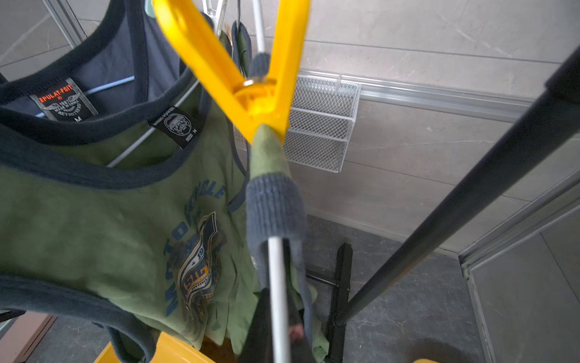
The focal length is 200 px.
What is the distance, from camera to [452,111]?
1.247 ft

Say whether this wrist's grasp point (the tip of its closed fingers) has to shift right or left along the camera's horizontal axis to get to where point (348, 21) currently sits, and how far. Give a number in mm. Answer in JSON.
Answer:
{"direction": "right", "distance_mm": 121}

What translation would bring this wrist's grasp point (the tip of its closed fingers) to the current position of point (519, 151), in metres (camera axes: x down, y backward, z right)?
(-0.067, -0.021, 0.137)

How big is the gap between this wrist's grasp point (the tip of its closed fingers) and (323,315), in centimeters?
50.7

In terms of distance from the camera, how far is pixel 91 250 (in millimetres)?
179

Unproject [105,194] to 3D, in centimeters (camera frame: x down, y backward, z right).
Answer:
(1.0, -18.2, -15.5)

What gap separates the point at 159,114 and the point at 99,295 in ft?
0.556

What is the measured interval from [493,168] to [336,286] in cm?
48.8

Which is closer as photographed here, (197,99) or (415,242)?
(415,242)

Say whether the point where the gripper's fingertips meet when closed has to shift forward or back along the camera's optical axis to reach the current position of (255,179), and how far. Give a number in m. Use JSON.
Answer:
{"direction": "back", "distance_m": 0.019}

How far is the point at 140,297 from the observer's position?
21.9 cm

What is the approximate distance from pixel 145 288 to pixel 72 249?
8.4 centimetres

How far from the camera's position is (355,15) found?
346mm

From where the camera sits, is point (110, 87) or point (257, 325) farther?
point (110, 87)

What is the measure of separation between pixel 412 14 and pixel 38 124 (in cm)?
46.8

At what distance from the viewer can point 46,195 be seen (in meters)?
0.147

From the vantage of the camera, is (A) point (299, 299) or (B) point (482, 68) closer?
(A) point (299, 299)

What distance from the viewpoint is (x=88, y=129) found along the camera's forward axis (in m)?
0.160

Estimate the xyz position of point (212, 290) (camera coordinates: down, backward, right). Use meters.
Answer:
(0.208, -0.418, -0.137)

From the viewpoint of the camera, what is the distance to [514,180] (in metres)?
0.127

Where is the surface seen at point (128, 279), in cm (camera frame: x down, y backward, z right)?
(9.3, -20.8, -15.5)

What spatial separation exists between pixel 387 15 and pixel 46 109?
47.4 centimetres

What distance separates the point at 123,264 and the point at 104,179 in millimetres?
85

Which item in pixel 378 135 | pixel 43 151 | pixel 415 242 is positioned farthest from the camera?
pixel 378 135

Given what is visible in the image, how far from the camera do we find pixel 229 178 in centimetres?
34.3

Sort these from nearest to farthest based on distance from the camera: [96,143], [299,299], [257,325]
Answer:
[257,325], [299,299], [96,143]

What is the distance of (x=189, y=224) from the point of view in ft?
0.929
